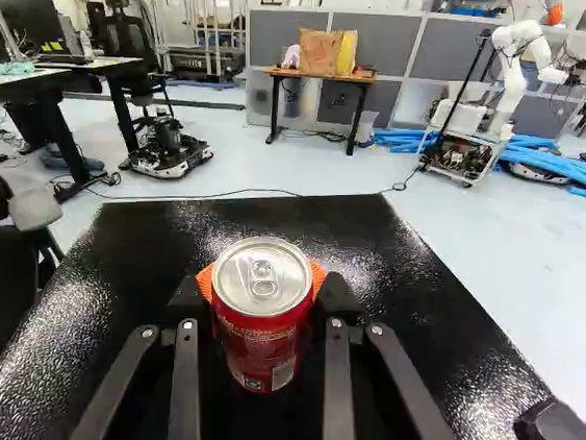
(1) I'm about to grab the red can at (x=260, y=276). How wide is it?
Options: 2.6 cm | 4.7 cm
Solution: 4.7 cm
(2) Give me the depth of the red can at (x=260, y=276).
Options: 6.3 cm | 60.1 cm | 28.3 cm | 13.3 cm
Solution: 13.3 cm
